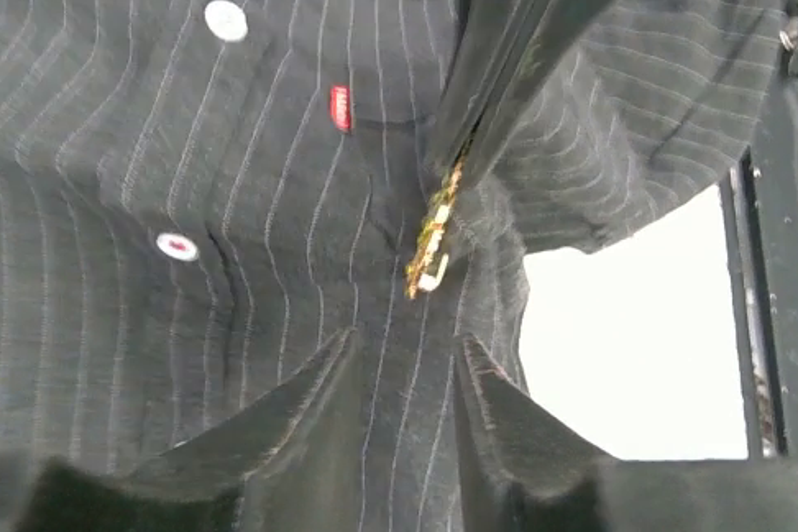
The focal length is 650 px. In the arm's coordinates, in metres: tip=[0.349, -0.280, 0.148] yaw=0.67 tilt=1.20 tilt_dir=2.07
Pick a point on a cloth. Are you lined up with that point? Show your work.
Cloth: at (84, 123)
Spot straight below the gripper: (299, 394)
Error right in the picture ≈ -0.087 m
Error up in the picture ≈ 0.091 m
Picture right, in the arm's axes = (cos(yaw), sin(yaw)) = (cos(0.67), sin(0.67)) = (0.784, 0.621)
Picture up, in the arm's axes = (-sin(yaw), cos(yaw)) = (-0.621, 0.784)
Move = error right · picture right + error up · picture up = -0.087 · (0.784, 0.621) + 0.091 · (-0.621, 0.784) = (-0.125, 0.017) m
Target = tip + move = (0.349, -0.280) + (-0.125, 0.017) = (0.224, -0.263) m
Length of the move = √((-0.125)² + 0.017²) = 0.126 m
Lined up (within 0.02 m)? 0.126 ≥ 0.02, so no
